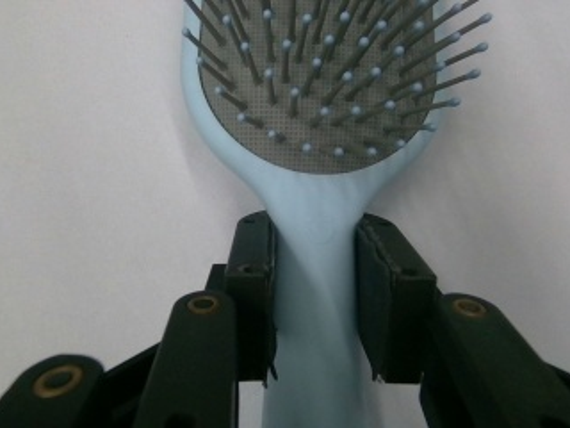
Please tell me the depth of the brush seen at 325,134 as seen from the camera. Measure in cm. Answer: 8.3
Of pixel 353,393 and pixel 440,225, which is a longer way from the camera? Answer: pixel 440,225
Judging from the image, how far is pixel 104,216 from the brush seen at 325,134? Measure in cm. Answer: 7.5
